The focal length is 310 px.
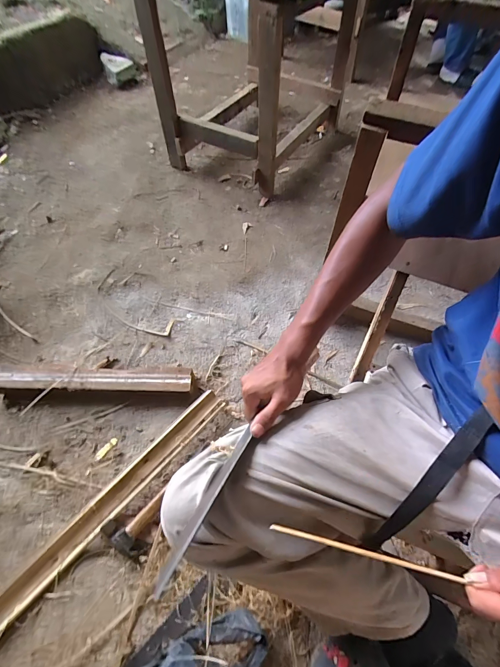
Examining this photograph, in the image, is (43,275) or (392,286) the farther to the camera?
(43,275)

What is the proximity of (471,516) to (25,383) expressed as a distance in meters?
0.878

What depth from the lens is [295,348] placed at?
420 mm

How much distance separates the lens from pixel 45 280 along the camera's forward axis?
1.002 metres

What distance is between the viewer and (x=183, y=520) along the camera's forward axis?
1.139 feet

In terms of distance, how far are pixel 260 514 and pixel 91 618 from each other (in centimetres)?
40.5

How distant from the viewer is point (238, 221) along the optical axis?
1.165 m

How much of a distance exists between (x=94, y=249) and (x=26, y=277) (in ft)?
0.670

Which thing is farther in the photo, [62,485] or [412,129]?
[62,485]

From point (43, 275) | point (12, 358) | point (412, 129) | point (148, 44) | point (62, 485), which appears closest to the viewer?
point (412, 129)

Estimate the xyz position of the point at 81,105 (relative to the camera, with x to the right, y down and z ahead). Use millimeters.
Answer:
(-746, -1019, 1575)

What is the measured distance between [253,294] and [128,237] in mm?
491

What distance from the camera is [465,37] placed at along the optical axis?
5.516ft

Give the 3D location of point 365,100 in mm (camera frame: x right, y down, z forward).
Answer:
(646, -1260, 1754)

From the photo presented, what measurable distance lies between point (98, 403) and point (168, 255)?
0.534 m

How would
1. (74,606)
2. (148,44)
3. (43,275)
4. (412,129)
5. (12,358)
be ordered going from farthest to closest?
(148,44)
(43,275)
(12,358)
(74,606)
(412,129)

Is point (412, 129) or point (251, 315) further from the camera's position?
point (251, 315)

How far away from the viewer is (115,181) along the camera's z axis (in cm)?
127.6

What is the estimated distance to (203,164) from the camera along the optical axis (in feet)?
4.485

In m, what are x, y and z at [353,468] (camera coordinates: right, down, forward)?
(0.128, 0.166, 0.363)

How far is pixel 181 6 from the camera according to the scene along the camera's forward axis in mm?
1978

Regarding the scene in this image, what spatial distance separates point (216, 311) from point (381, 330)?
1.687ft

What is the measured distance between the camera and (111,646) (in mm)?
487
